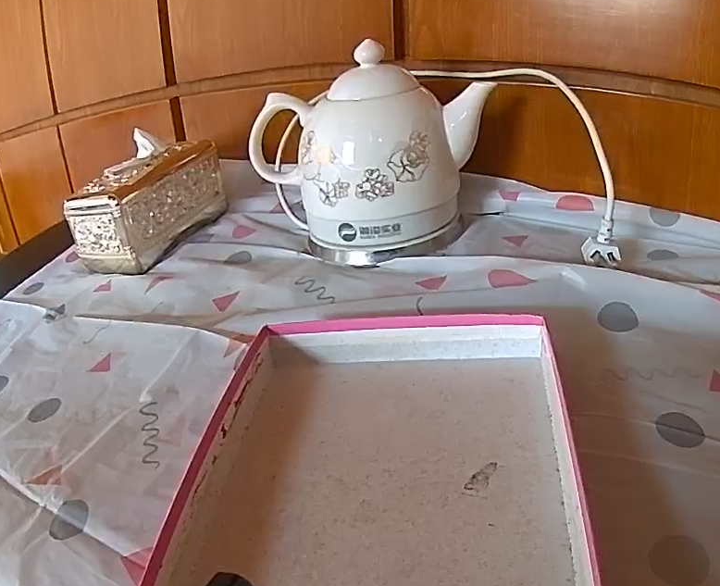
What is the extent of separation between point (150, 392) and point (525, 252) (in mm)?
328

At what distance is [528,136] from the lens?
548 mm

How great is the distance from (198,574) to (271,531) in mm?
42

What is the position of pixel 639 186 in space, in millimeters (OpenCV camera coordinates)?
(266, -115, 508)

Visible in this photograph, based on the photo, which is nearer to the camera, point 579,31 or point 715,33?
point 715,33

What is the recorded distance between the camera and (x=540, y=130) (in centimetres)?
53.9

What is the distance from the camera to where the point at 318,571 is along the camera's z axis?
0.759ft

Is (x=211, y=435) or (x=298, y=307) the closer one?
(x=211, y=435)

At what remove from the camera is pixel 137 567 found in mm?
249

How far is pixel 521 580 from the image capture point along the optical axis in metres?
0.209

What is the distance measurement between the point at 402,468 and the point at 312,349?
120mm

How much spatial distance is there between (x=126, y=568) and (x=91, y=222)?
0.431 m

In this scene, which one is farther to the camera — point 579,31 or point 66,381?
point 579,31

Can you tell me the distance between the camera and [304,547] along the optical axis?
24.4cm

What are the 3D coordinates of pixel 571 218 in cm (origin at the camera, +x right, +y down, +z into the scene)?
(19.9, -7.6, 52.1)

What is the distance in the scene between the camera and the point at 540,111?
20.87 inches

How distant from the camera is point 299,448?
1.000ft

